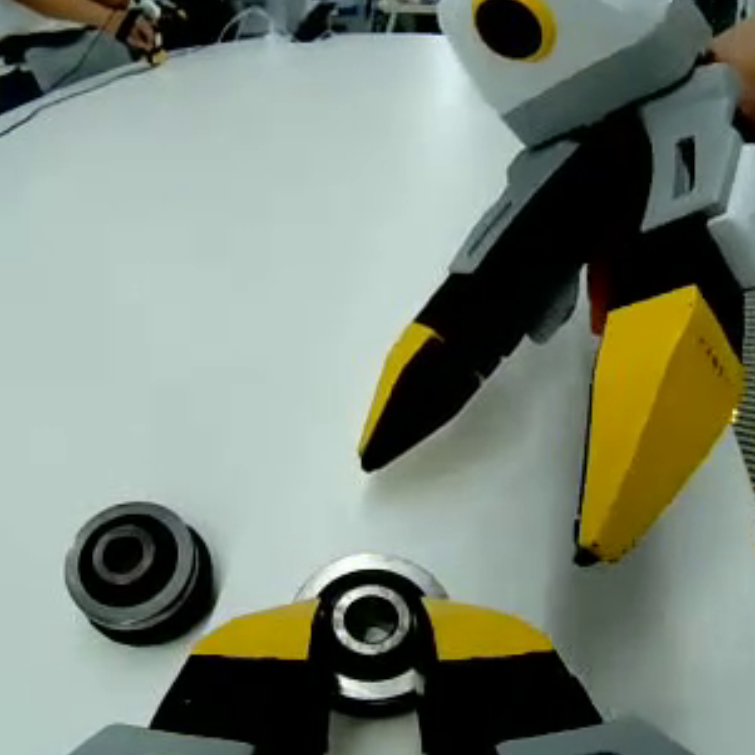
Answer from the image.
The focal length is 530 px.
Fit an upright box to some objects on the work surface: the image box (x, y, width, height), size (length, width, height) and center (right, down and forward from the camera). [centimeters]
- black metal pulley: [65, 502, 151, 143]; [4.0, 4.0, 2.1]; [-6.7, 6.0, 13.5] cm

